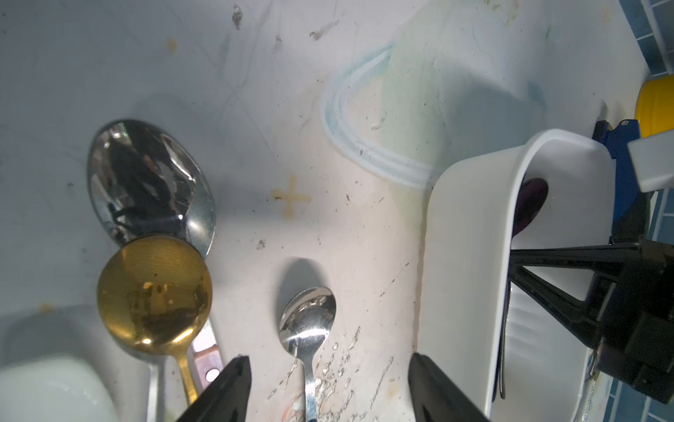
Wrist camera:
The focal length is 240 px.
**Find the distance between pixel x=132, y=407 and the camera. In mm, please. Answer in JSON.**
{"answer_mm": 111}

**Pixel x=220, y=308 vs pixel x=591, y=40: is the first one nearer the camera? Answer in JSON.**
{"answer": true}

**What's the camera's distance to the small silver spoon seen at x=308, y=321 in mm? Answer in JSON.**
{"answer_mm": 127}

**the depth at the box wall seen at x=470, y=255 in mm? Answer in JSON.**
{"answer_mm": 144}

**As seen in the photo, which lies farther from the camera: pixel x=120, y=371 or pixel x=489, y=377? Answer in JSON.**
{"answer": "pixel x=489, y=377"}

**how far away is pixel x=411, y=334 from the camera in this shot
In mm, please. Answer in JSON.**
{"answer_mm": 197}

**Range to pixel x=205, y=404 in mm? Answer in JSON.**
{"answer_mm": 67}

